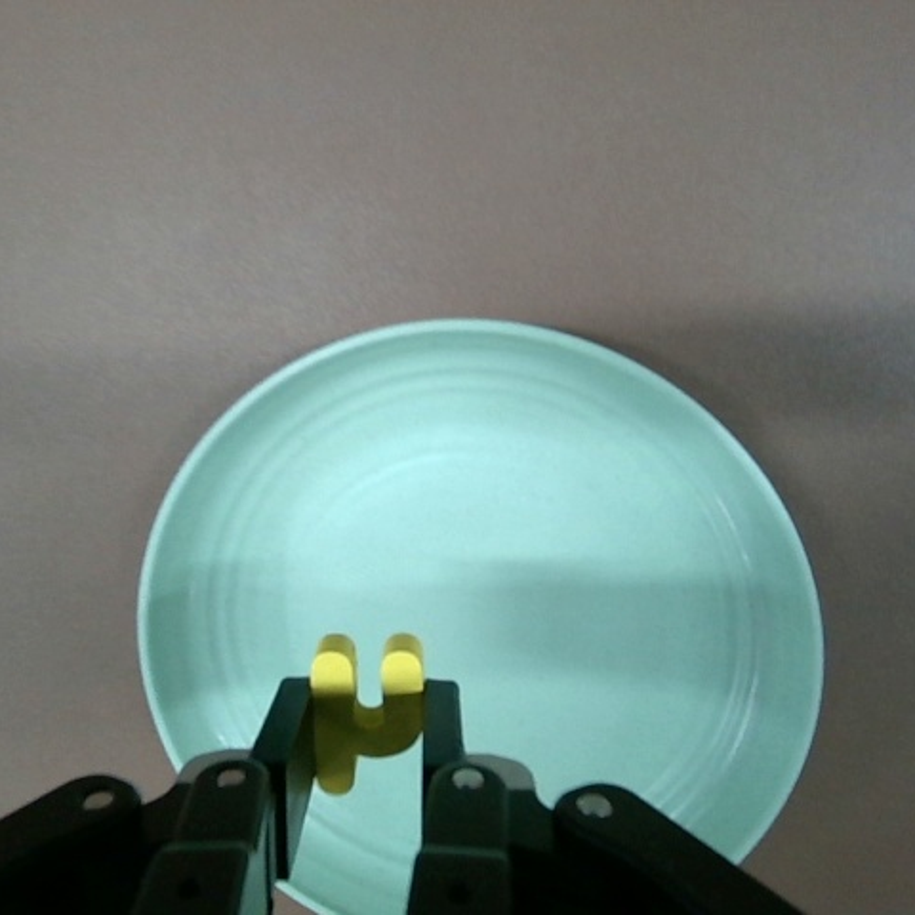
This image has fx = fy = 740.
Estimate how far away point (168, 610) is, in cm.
23.5
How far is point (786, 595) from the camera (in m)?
0.202
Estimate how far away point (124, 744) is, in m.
0.270
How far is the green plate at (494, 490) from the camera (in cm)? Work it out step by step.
Real size ~ 18.8 cm
Edges: (160, 513), (820, 624)
Apparent size = sqrt((820 - 160)**2 + (624 - 513)**2) = 669 px
Distance = focal length * real size / apparent size = 740 * 18.8 / 669 = 20.8 cm
